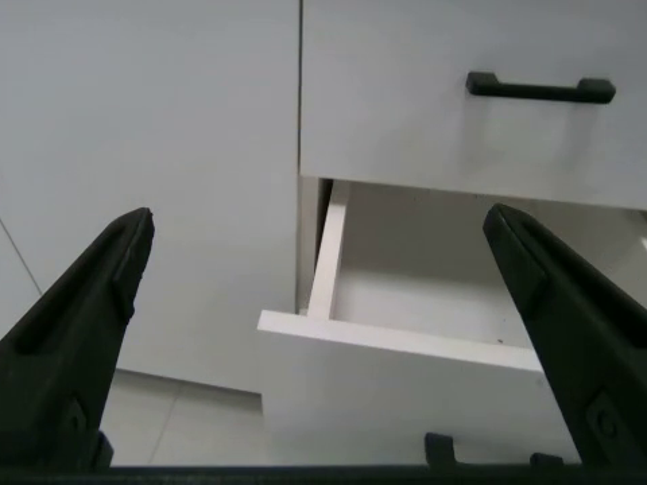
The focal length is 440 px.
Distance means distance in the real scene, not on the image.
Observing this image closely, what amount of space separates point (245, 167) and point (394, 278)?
0.801 ft

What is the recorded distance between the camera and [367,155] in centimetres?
40.0

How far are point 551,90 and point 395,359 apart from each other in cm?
22.3

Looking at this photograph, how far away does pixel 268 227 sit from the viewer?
1.519 ft

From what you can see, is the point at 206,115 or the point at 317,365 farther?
the point at 206,115

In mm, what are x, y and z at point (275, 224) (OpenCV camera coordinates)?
(-51, -19, 460)

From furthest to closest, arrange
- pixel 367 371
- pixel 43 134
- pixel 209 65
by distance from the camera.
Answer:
1. pixel 43 134
2. pixel 209 65
3. pixel 367 371

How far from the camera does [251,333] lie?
58.0 centimetres

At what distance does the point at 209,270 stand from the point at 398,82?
0.975 ft

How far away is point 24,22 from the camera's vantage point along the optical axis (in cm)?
35.2

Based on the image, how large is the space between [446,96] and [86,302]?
1.102 feet

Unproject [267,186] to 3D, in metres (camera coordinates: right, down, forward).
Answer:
(-0.056, -0.055, 0.431)

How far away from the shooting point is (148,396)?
2.426 ft

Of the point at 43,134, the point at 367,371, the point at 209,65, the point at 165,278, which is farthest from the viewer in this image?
the point at 165,278

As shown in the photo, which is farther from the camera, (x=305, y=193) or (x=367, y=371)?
(x=305, y=193)

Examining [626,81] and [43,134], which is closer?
[626,81]

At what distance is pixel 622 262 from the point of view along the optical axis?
0.461 meters

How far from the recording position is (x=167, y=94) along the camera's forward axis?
14.98 inches

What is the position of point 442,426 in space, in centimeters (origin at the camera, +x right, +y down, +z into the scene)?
(9.2, 14.3, 34.6)

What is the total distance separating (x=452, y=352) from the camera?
0.293m

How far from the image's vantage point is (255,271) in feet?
1.665

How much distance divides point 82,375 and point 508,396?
299 millimetres

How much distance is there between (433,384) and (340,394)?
0.069m
